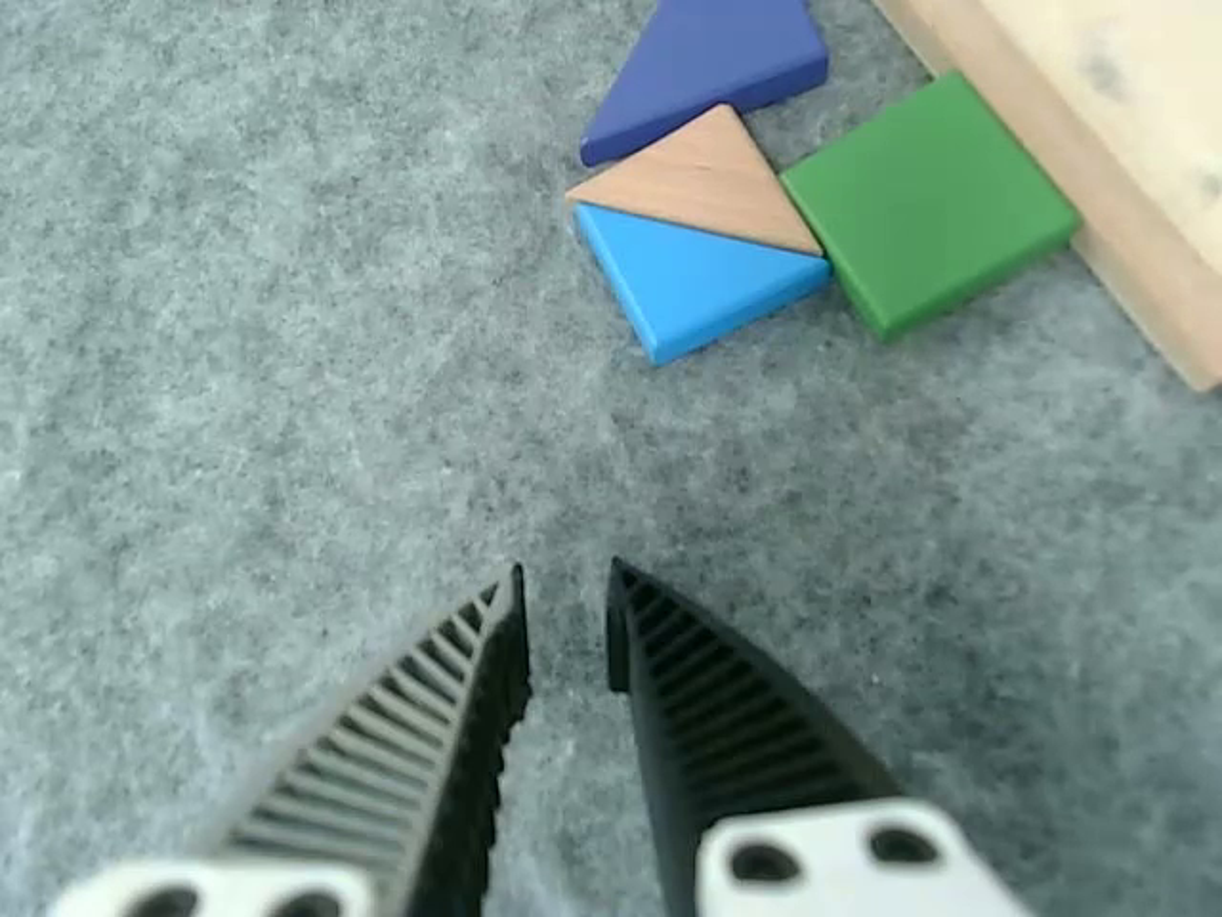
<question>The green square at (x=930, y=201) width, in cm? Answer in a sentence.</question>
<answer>Measured across, the green square at (x=930, y=201) comes to 3.7 centimetres.</answer>
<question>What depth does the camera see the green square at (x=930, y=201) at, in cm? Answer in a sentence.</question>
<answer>The depth at the green square at (x=930, y=201) is 14.5 centimetres.</answer>
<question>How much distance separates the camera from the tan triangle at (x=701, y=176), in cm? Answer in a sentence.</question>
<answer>The camera sees the tan triangle at (x=701, y=176) at a depth of 15.4 centimetres.</answer>
